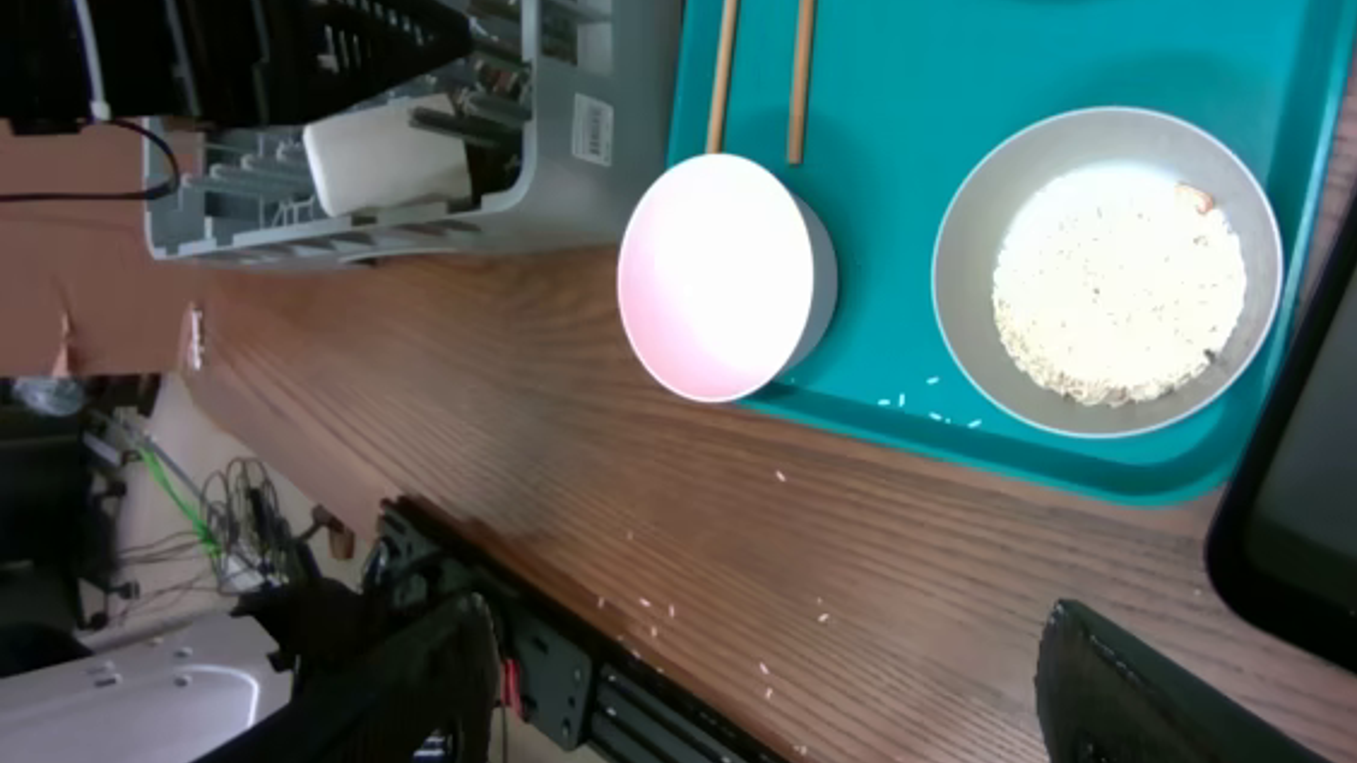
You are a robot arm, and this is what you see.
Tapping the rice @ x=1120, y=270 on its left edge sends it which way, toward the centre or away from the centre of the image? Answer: away from the centre
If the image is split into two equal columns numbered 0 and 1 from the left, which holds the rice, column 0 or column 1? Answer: column 1
